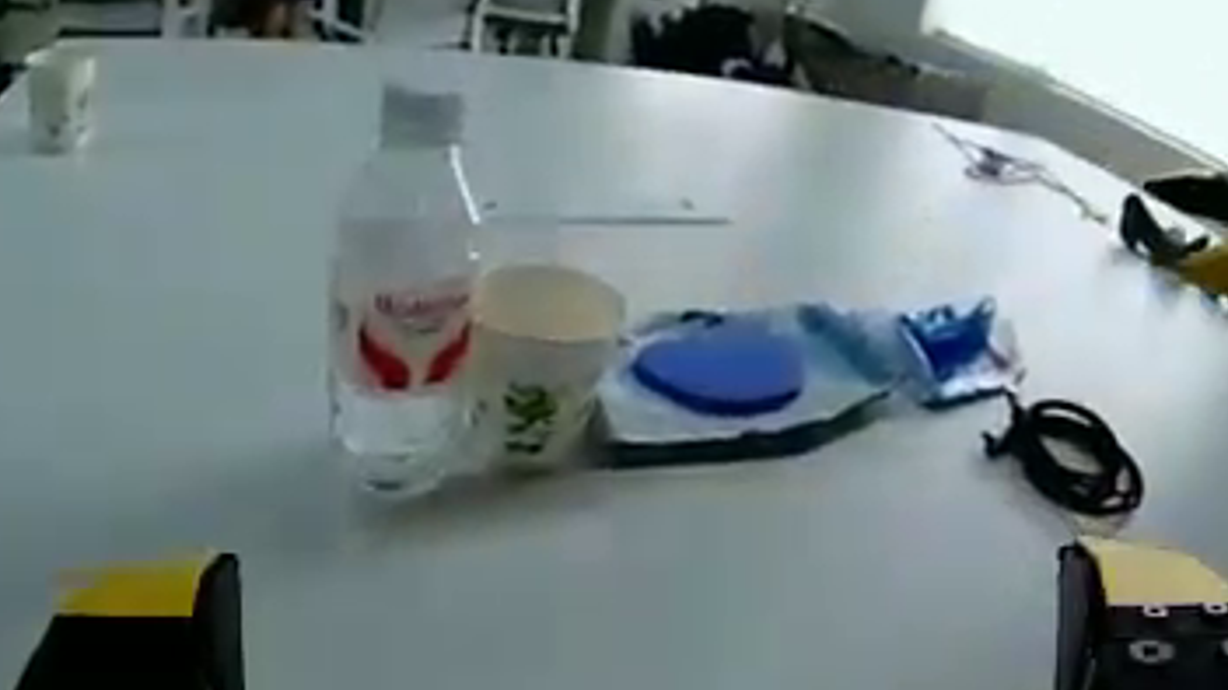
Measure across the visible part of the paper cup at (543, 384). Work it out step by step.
Real size ≈ 9.6 cm
Edge pixels: (537, 467), (554, 264)
Apparent size = sqrt((554 - 537)^2 + (467 - 264)^2) = 204 px
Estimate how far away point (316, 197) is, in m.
0.549
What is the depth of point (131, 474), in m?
0.261
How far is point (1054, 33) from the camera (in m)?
2.329
